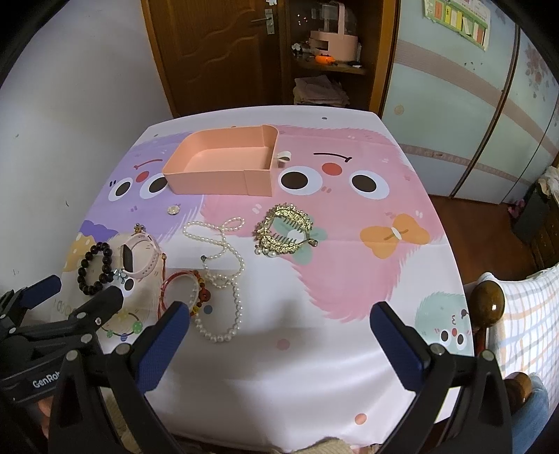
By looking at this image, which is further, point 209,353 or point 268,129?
point 268,129

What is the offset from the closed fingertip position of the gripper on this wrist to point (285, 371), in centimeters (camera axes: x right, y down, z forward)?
(0.5, 9.1, 5.0)

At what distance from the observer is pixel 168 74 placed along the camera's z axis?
1011 millimetres

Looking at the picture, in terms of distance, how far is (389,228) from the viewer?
26.6cm

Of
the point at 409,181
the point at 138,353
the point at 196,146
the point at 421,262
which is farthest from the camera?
the point at 196,146

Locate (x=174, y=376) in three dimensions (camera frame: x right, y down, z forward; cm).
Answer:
(-11.2, 14.5, 17.4)

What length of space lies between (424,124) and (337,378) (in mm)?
1117

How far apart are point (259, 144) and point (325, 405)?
1.326ft

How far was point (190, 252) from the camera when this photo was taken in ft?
0.843

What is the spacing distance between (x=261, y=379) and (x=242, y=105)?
5.332 feet

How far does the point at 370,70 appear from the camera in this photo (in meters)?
0.609

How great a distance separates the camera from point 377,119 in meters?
0.446

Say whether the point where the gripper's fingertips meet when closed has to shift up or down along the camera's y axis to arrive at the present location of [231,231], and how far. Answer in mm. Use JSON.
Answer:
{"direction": "up", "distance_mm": 49}

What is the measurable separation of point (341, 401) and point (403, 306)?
0.124m

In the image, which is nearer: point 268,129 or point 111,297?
point 111,297

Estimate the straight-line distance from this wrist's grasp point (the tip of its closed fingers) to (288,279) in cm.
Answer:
10.5

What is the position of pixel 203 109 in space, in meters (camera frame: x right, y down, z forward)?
(-0.576, -0.989, 1.324)

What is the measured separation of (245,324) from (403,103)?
40.19 inches

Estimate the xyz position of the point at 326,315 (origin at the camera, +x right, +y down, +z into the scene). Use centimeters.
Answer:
(4.9, 7.8, 21.0)

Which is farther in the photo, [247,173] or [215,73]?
[215,73]

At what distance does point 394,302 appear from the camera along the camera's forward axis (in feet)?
0.691

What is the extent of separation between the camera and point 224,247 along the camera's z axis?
25.7 centimetres

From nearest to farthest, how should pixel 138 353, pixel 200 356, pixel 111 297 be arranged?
1. pixel 138 353
2. pixel 111 297
3. pixel 200 356

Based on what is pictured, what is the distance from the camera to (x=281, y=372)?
17.9 centimetres

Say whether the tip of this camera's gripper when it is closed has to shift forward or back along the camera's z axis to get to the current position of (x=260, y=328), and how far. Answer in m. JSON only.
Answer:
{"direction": "forward", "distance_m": 0.076}

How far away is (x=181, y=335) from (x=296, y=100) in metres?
1.238

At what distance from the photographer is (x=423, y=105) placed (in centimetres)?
66.8
